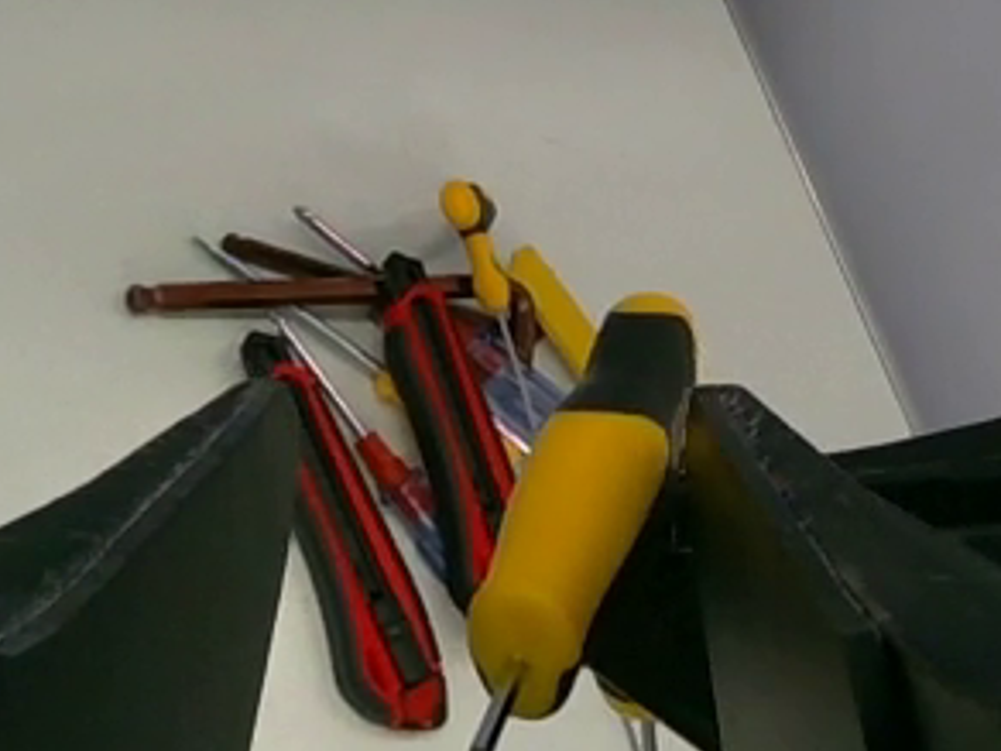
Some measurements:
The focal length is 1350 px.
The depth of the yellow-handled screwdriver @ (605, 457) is 0.146 meters.
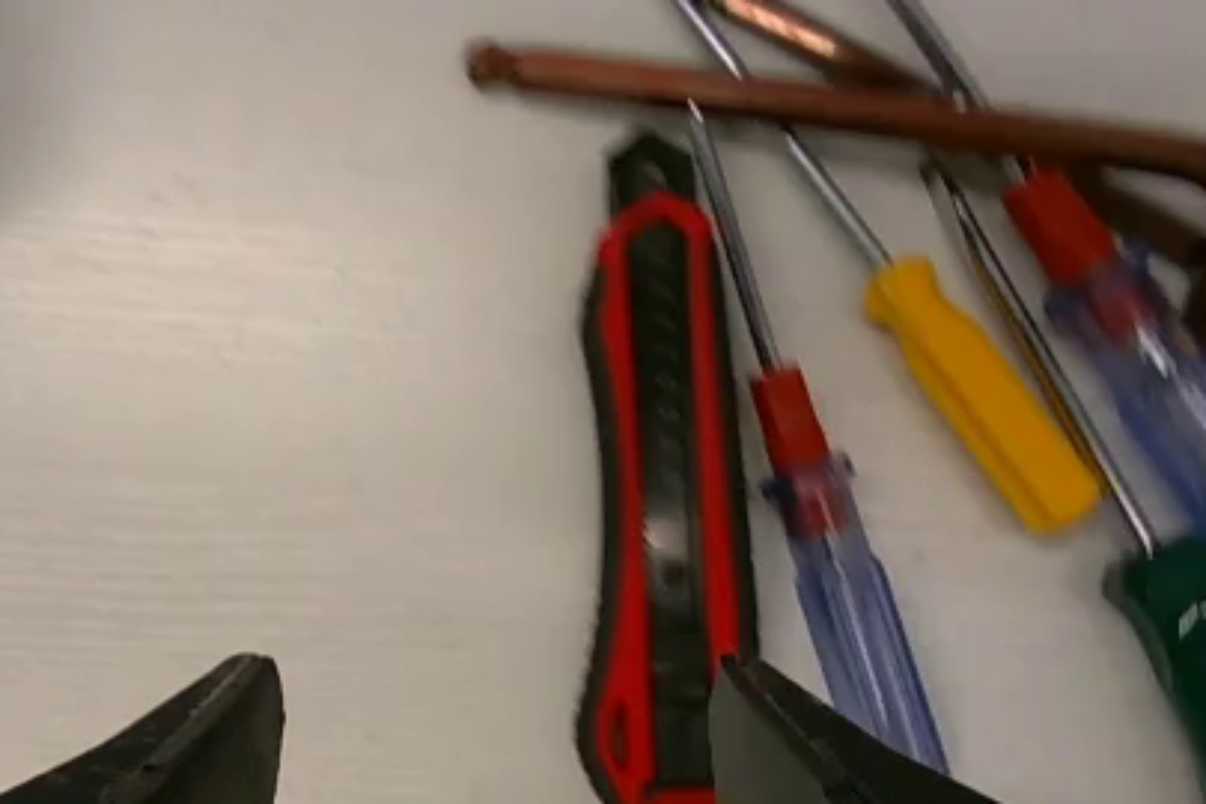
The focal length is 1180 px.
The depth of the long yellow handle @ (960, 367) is 0.252 meters.
